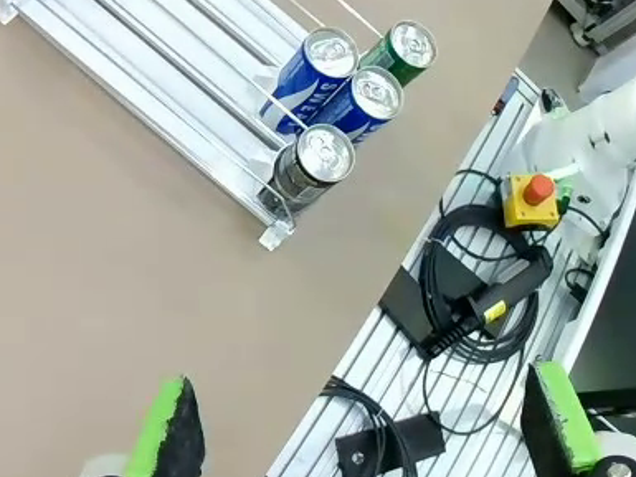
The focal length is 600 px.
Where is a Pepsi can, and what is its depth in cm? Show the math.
Pixel: (370, 99)
Endpoints: (342, 89), (380, 126)
Apparent size = √((380 − 342)² + (126 − 89)²) = 53 px
Actual size ≈ 4.6 cm
Distance from the camera = focal length × actual size ÷ apparent size = 600 × 4.6 ÷ 53 = 52.1 cm
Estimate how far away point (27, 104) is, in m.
0.530
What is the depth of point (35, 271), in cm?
49.8
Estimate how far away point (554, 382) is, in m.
0.124
